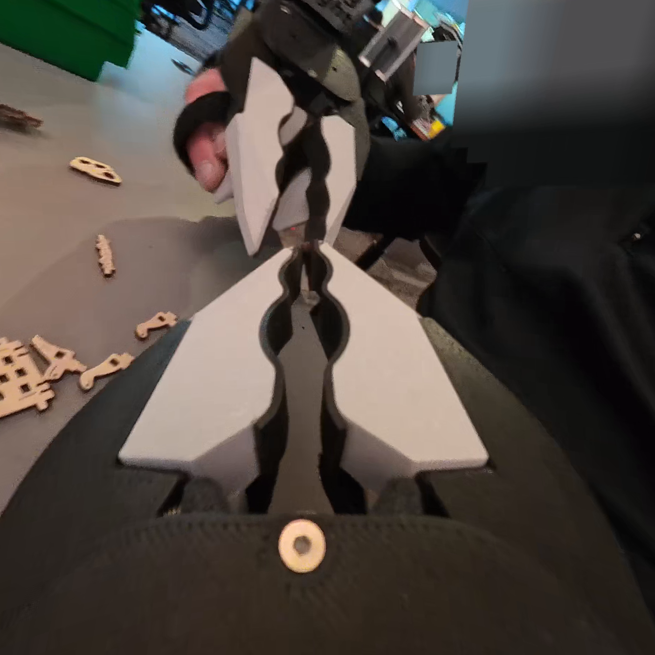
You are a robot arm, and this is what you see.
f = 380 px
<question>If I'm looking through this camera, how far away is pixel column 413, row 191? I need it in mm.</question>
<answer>~408 mm</answer>
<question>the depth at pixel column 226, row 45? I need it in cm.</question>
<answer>~16.3 cm</answer>
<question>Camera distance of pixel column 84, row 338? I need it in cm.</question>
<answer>~18.0 cm</answer>
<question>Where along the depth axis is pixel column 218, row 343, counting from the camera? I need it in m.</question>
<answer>~0.087 m</answer>
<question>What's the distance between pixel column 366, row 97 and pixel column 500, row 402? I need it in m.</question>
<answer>~2.470 m</answer>
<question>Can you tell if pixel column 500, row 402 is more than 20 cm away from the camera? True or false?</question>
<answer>false</answer>
